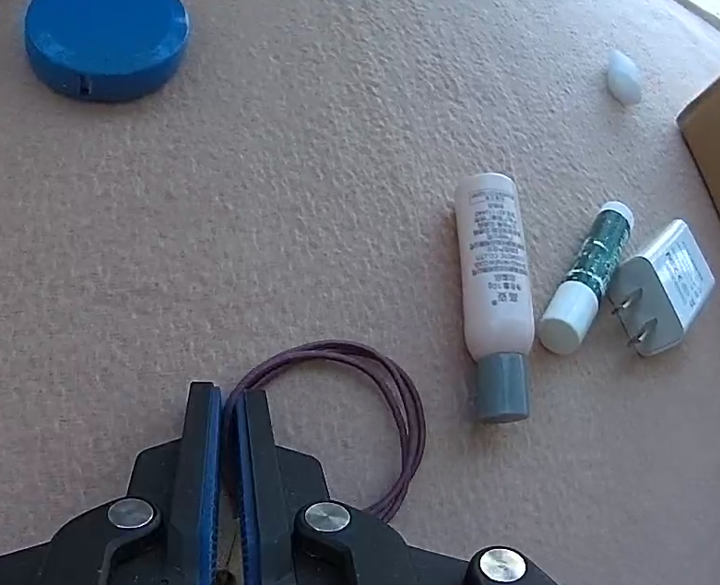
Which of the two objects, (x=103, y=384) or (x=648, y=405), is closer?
(x=103, y=384)

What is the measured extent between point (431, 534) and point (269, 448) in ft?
0.21

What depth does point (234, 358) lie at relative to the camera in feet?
0.43

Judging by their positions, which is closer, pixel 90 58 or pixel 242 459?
pixel 242 459

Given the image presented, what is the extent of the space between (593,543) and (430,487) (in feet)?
0.22

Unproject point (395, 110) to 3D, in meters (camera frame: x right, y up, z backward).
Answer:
(0.014, 0.061, -0.187)

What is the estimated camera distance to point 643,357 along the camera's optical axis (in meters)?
0.20

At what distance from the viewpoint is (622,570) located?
16.2cm

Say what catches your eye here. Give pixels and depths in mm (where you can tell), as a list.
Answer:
- small pink bottle (491,269): 156 mm
- white charger (671,283): 185 mm
- green lip balm (588,279): 177 mm
- blue round tin (107,34): 135 mm
- purple hair band (353,389)

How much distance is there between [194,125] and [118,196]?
0.03 metres

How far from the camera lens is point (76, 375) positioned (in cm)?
11.4

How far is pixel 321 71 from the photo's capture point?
0.18m

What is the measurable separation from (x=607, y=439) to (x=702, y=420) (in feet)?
0.23

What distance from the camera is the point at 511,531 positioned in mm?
148

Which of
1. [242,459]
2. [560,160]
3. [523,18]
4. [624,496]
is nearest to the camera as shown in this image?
[242,459]

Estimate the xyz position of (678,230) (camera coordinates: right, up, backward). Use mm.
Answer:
(131, 22, -203)

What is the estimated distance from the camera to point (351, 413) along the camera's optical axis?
0.14m

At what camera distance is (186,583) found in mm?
65
